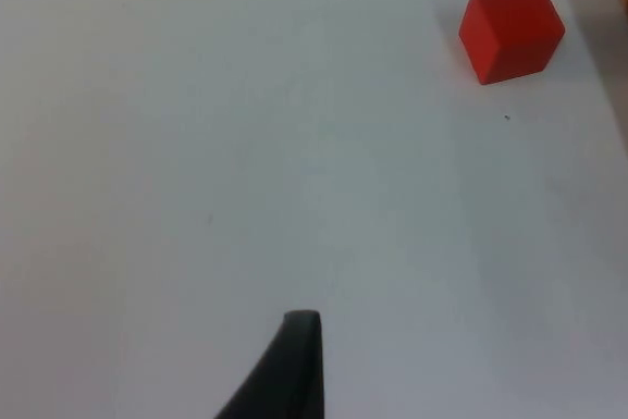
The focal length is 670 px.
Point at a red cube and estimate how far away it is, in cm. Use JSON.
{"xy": [513, 29], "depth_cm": 43.3}
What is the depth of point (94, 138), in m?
0.44
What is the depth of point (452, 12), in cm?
50.0
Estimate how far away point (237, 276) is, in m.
0.41
